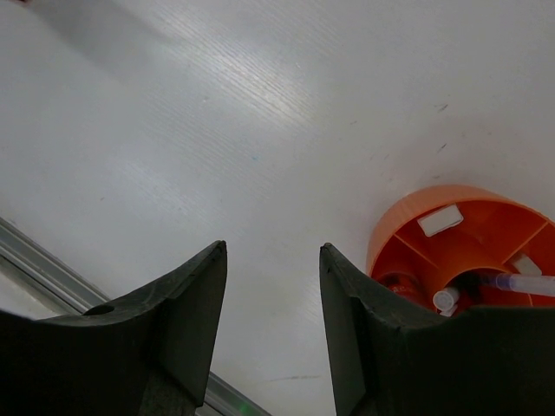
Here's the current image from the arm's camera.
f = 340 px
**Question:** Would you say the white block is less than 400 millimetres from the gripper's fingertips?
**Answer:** yes

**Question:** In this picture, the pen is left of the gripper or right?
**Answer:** right

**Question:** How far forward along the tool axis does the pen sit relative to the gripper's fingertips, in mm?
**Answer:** 14

